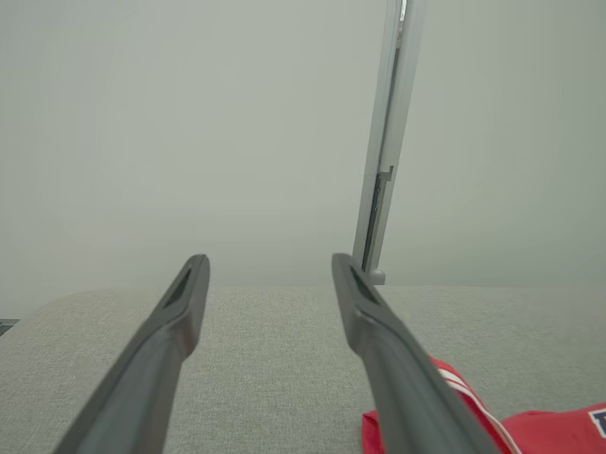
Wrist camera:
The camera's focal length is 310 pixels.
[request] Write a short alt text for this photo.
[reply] A gripper's two fingers extend over a grey textured surface in front of a pale backdrop, with some striped fabric at the lower right.
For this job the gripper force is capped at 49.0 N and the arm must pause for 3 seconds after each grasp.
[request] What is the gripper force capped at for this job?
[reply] The gripper force is capped at 49.0 N.
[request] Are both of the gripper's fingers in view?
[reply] Yes, both are visible.
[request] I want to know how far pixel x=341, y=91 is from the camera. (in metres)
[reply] 0.682
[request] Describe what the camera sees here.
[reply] Two dark grey gripper fingers reach into view over a wide surface covered in grey woven-looking material. Red fabric with white stripes lies at the lower right. Behind the surface is a plain pale backdrop with an upright, slightly tilted metal-looking strip.
